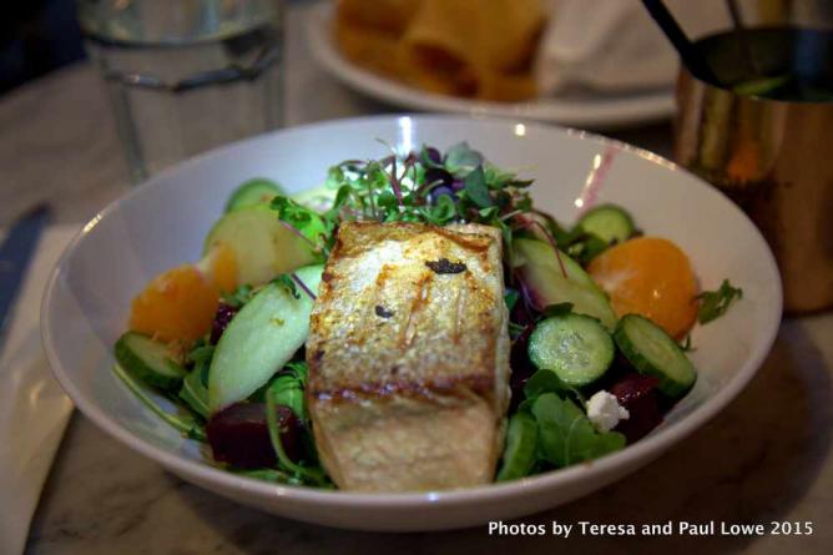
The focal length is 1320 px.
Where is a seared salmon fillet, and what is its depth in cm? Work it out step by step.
Location: (409, 357)
Opposite edges: (402, 489), (417, 225)
Size in pixels = sqrt((417 - 402)**2 + (489 - 225)**2) = 264 px
Real size ~ 7.6 cm
Distance = focal length * real size / size in pixels = 1320 * 7.6 / 264 = 38.0 cm
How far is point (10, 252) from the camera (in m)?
0.53
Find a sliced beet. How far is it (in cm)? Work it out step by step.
Location: (250, 435)
Opposite edges: (208, 435), (297, 434)
Size in pixels = sqrt((297 - 208)**2 + (435 - 434)**2) = 89 px
Real size ~ 2.7 cm
Distance = focal length * real size / size in pixels = 1320 * 2.7 / 89 = 40.0 cm
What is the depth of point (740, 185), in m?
0.50
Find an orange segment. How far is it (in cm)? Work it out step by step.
Location: (650, 282)
Opposite edges: (604, 252), (696, 313)
Size in pixels = sqrt((696 - 604)**2 + (313 - 252)**2) = 110 px
Real size ~ 3.9 cm
Distance = focal length * real size / size in pixels = 1320 * 3.9 / 110 = 46.8 cm
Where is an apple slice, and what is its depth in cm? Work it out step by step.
Location: (258, 245)
Opposite edges: (210, 231), (316, 260)
Size in pixels = sqrt((316 - 210)**2 + (260 - 231)**2) = 110 px
Real size ~ 3.9 cm
Distance = focal length * real size / size in pixels = 1320 * 3.9 / 110 = 46.8 cm
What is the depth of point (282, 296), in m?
0.43
